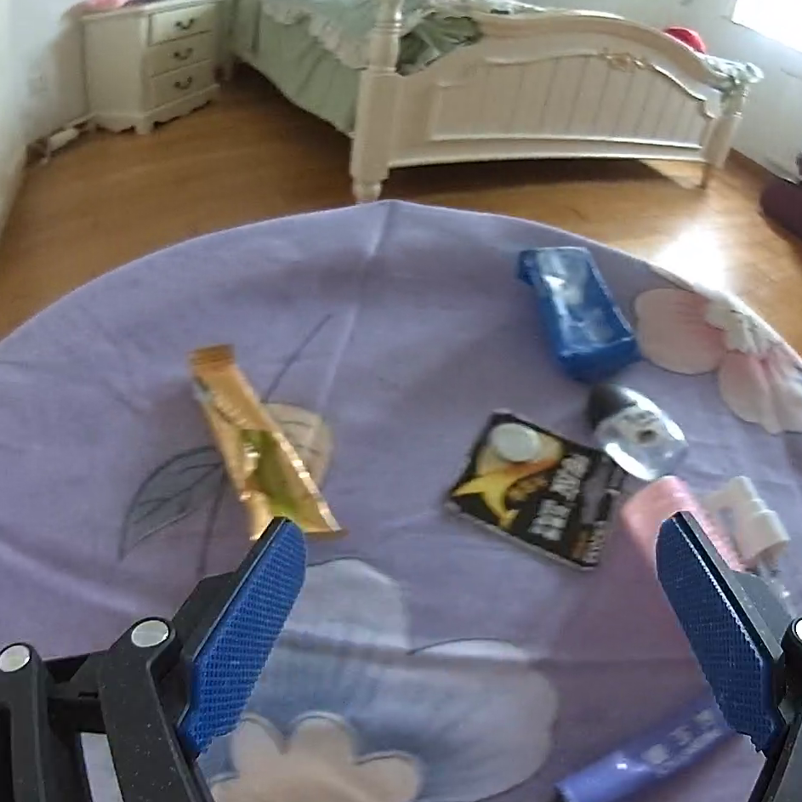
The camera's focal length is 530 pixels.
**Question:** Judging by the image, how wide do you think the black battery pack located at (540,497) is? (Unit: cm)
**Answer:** 6.2

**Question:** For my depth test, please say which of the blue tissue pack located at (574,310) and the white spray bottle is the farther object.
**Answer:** blue tissue pack

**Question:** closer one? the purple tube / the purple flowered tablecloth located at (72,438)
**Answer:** purple tube

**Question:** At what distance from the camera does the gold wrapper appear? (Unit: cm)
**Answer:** 18.6

